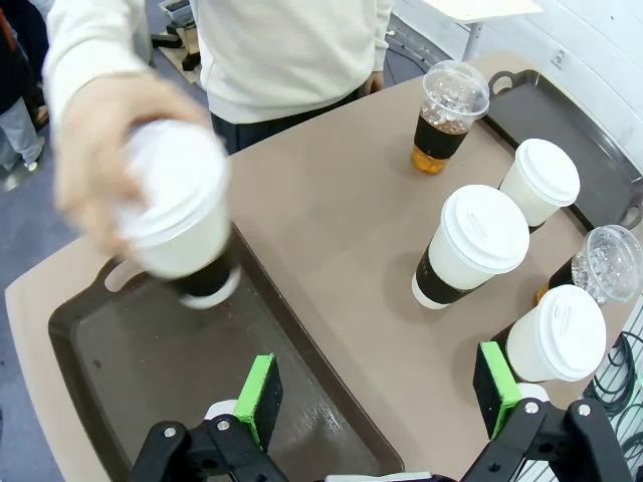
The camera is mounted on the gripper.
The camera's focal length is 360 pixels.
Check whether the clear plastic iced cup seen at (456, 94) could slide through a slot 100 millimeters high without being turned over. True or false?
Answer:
False
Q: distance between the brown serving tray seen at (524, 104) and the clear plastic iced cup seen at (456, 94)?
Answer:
Approx. 377 millimeters
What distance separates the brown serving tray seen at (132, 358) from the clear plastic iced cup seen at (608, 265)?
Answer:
Approx. 562 millimeters
